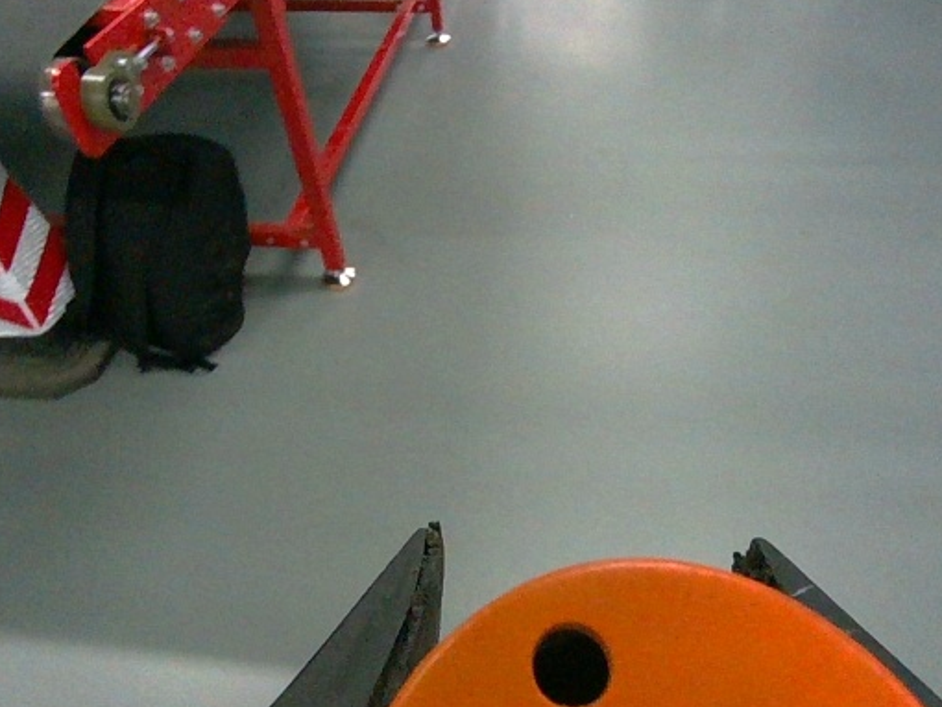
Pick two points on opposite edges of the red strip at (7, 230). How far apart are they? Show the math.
Actual size: about 14.1 cm
Edges: (0, 257), (19, 188)
Size in pixels = sqrt((19 - 0)^2 + (257 - 188)^2) = 72 px
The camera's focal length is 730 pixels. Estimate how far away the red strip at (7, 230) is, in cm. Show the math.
Distance from the camera = focal length * actual size / size in pixels = 730 * 14.1 / 72 = 143.0 cm
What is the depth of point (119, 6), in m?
0.861
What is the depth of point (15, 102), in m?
0.775
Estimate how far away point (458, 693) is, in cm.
6.6
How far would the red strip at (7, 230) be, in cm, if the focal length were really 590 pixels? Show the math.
Distance from the camera = focal length * actual size / size in pixels = 590 * 14.1 / 72 = 115.5 cm
